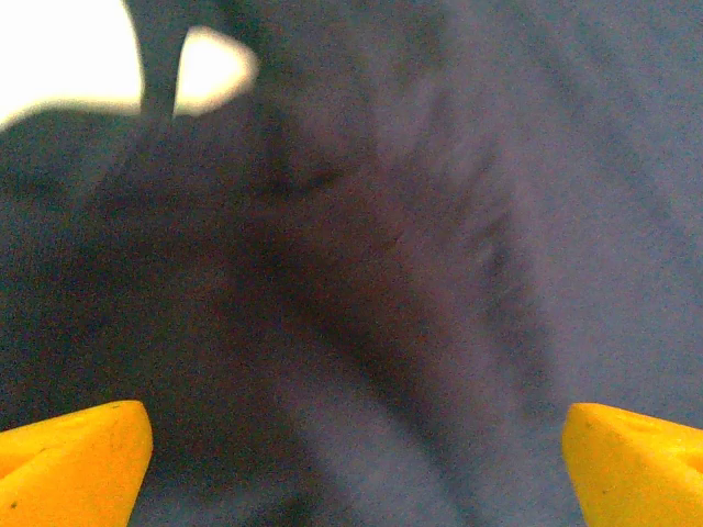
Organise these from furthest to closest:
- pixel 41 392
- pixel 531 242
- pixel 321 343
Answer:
pixel 531 242 → pixel 321 343 → pixel 41 392

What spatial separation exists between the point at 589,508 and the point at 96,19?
18.0cm

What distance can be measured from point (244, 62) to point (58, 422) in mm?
119

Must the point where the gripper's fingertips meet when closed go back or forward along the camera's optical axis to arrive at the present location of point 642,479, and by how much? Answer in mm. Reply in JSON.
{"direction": "back", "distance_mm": 24}

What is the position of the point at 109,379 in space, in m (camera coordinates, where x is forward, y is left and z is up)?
(0.116, 0.065, -0.030)

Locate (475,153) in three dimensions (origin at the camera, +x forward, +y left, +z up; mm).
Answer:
(174, -50, 45)

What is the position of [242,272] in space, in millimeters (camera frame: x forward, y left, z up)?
(133, 33, -2)

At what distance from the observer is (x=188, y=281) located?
0.416 feet

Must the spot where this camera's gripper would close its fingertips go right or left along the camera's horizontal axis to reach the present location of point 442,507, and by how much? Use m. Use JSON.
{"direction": "right", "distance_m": 0.030}

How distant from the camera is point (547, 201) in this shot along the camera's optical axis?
185 mm

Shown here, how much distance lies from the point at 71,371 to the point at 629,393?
20.7 cm

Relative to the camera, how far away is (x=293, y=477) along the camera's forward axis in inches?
5.03

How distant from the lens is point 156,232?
0.125 meters

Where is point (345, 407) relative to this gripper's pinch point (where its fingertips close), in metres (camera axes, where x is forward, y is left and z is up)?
(0.044, 0.003, -0.011)

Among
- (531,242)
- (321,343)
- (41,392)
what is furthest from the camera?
(531,242)

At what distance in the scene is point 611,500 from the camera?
7.8 cm

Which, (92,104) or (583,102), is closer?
(92,104)

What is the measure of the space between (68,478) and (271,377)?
0.066m

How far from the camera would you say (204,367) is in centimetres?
12.5

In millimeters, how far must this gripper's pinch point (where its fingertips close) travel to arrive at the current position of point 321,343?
46

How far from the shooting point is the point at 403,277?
6.02 inches

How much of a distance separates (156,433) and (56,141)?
0.086 metres

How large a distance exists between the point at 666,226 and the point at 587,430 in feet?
0.569

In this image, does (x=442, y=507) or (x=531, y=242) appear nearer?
(x=442, y=507)

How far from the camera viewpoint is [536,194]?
7.20 inches

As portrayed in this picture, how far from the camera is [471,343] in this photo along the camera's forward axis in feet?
0.522

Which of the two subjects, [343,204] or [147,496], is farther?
[343,204]
